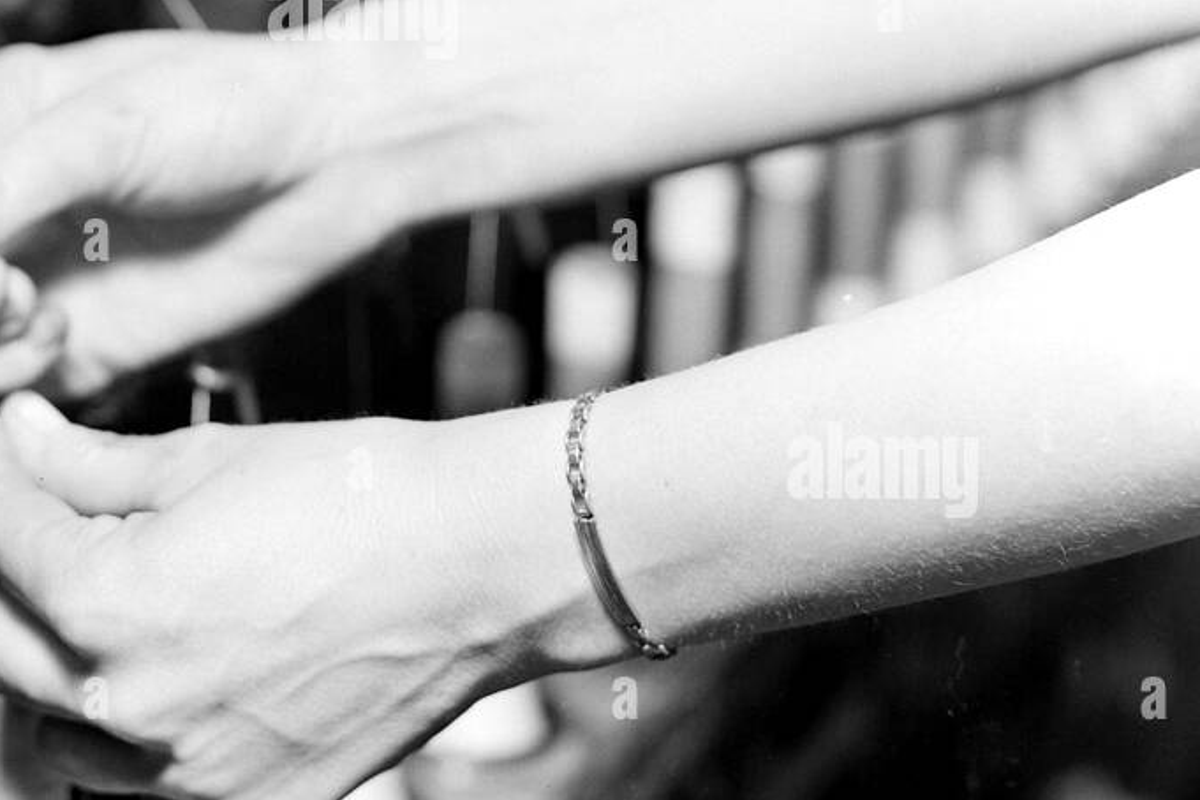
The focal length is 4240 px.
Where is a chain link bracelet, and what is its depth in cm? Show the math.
Location: (592, 536)
Edge pixels: (573, 402), (640, 654)
Span in the image = sqrt((640 - 573)^2 + (654 - 402)^2) = 261 px
Real span ≈ 6.3 cm
Distance from the camera = focal length * real span / span in the image = 4240 * 6.3 / 261 = 102.3 cm
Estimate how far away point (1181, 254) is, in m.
0.987
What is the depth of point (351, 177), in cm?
122.7
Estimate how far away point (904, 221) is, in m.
1.651
